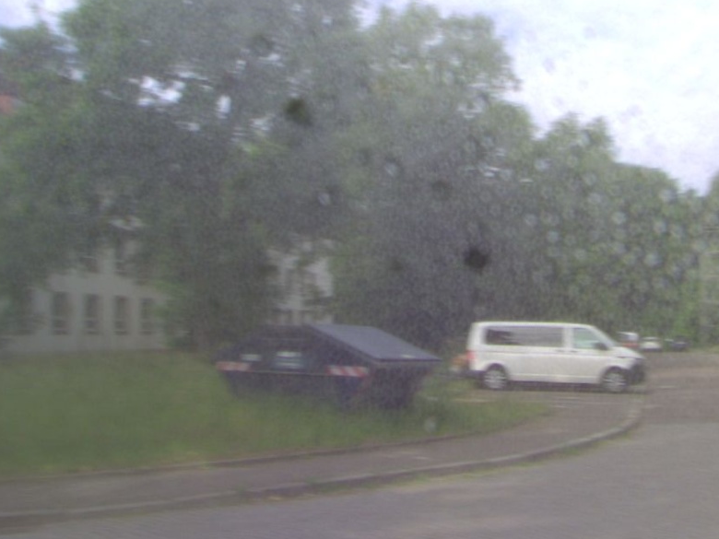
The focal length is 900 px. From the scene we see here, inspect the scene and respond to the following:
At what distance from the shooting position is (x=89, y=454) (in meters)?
11.0

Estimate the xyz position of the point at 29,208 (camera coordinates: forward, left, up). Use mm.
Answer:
(30160, 10696, 1867)

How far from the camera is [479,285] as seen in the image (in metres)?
40.2

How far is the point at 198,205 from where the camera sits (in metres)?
29.7

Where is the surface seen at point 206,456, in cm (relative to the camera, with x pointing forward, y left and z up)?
(1110, 187, -222)

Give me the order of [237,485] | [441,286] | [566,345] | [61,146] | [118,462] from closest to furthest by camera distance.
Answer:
1. [237,485]
2. [118,462]
3. [566,345]
4. [61,146]
5. [441,286]

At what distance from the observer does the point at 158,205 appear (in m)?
30.1

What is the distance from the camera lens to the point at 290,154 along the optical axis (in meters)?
35.2

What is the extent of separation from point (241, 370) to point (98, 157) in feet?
62.3

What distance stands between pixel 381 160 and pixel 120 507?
43167mm

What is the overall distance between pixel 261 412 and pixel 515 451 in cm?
365

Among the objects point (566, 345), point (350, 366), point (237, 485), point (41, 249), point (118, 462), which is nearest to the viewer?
point (237, 485)

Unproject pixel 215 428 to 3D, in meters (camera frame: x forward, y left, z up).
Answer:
(11.99, 1.91, -2.04)

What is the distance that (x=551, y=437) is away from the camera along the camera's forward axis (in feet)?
45.0

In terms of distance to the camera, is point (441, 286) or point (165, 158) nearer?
point (165, 158)

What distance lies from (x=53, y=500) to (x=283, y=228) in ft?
68.8

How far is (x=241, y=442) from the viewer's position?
38.6 ft

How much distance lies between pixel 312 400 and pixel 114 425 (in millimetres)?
3088

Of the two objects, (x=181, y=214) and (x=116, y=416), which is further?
(x=181, y=214)

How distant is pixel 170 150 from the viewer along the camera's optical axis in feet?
119

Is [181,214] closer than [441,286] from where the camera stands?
Yes

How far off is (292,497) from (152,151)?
77.3 ft

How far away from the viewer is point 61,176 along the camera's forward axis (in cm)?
3038
